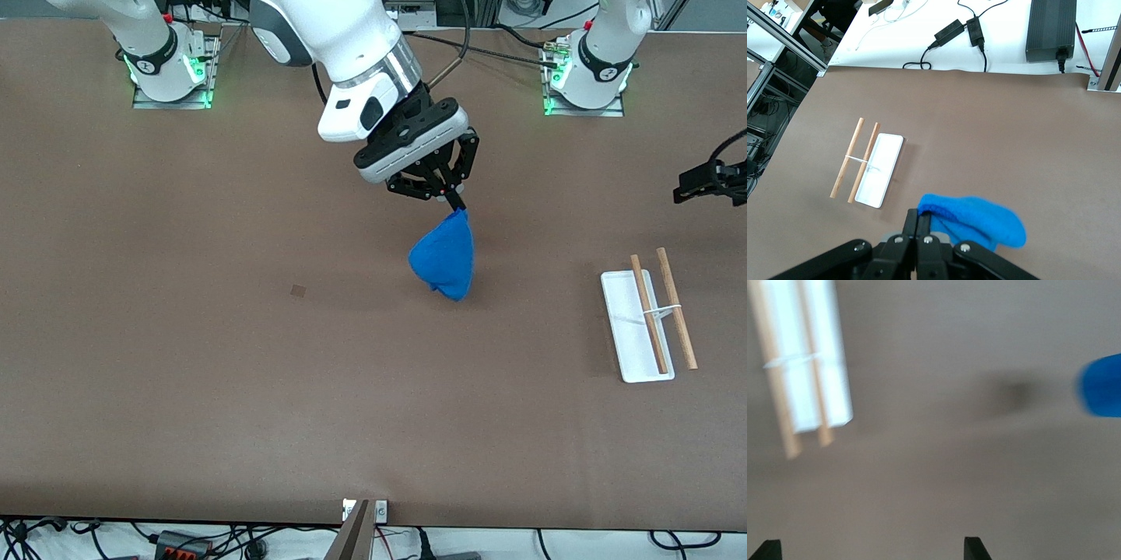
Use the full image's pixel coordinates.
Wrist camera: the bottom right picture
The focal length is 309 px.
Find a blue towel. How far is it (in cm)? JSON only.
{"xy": [1114, 385], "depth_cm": 38.0}
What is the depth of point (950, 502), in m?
0.589
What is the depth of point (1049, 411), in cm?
56.9
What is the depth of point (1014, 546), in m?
0.636
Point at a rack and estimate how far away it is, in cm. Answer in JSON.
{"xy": [800, 381], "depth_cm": 43.4}
